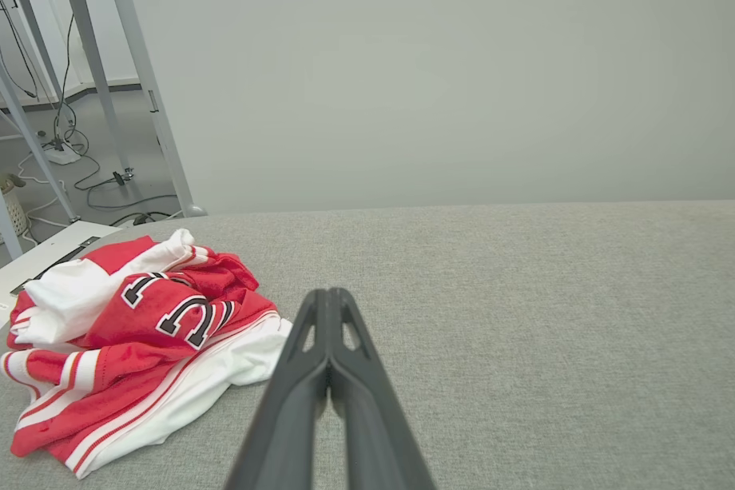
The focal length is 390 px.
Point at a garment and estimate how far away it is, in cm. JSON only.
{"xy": [148, 328], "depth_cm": 24.6}
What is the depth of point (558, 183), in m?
0.619
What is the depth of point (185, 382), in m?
0.249
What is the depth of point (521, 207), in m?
0.439
